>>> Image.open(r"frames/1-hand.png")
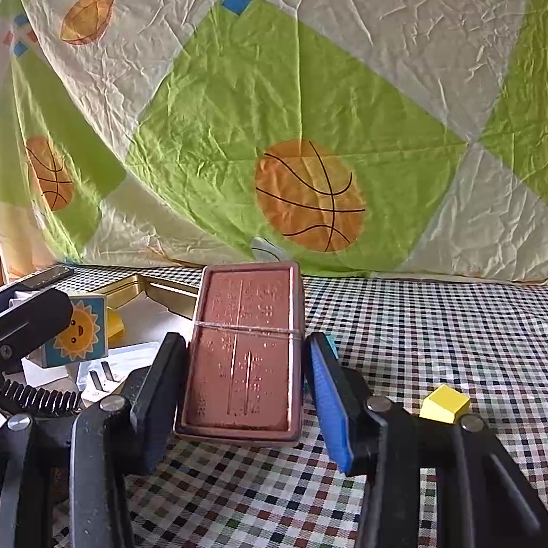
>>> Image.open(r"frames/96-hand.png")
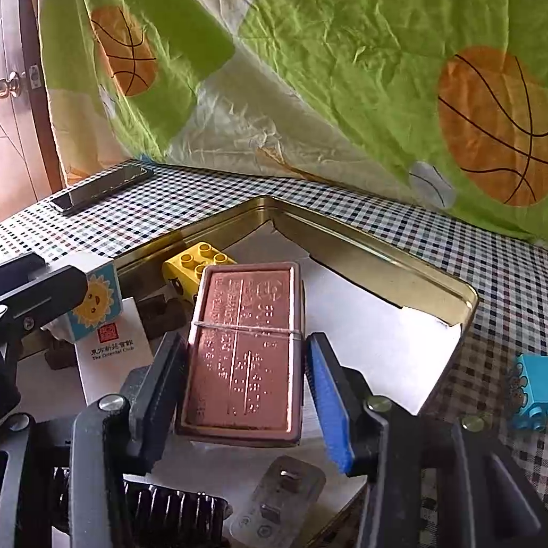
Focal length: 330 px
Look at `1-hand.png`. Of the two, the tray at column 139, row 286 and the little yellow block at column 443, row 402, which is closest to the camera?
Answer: Should be the little yellow block.
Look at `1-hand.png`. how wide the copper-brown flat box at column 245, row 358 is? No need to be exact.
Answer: My estimate is 41 millimetres.
